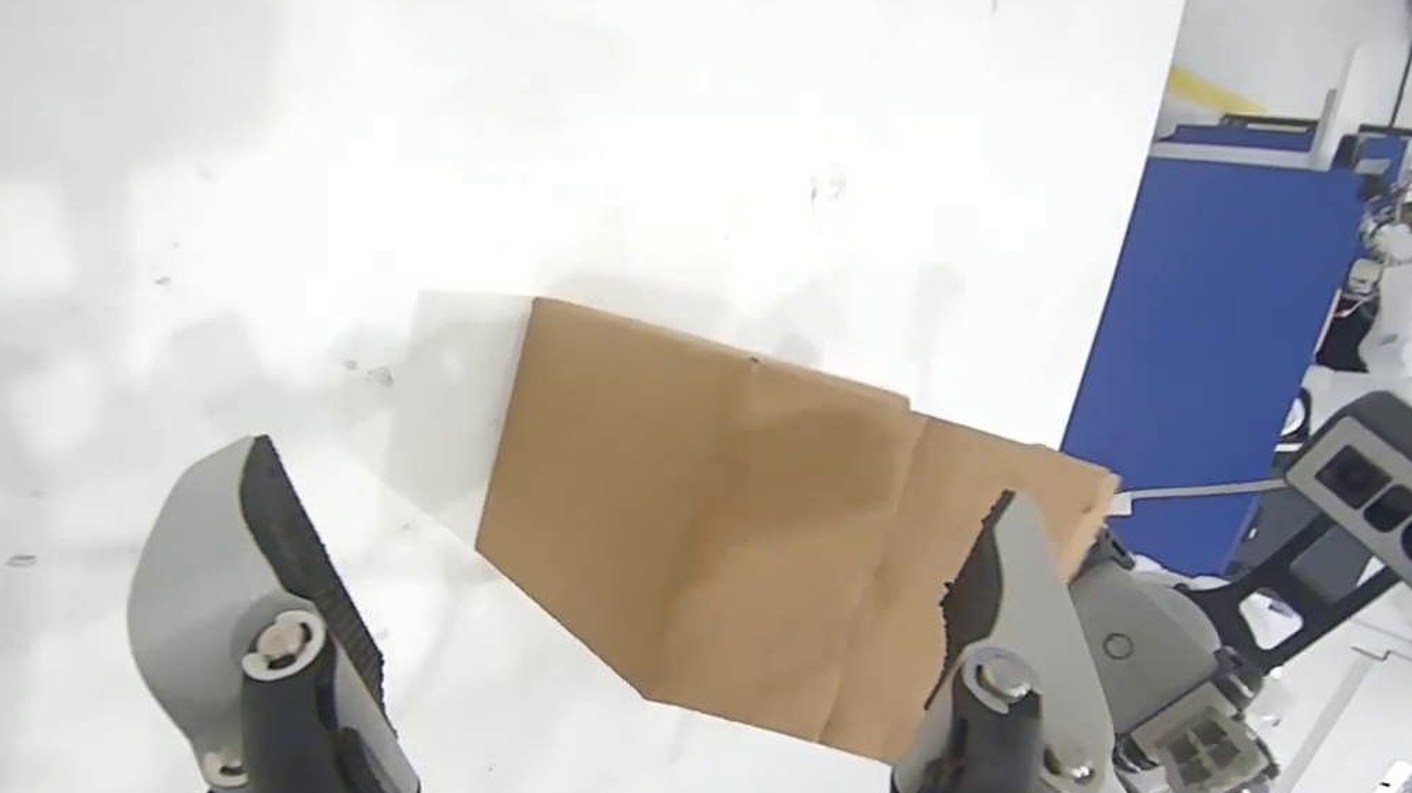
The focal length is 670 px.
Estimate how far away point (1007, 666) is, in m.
0.086
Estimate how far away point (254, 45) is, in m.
0.127
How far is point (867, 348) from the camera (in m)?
0.321
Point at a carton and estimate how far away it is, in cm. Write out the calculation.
Location: (735, 540)
Edge pixels: (731, 720), (830, 375)
Span in the image = √((830 − 731)² + (720 − 375)²) = 359 px
True span ≈ 8.4 cm
Distance = focal length × true span / span in the image = 670 × 8.4 / 359 = 15.7 cm
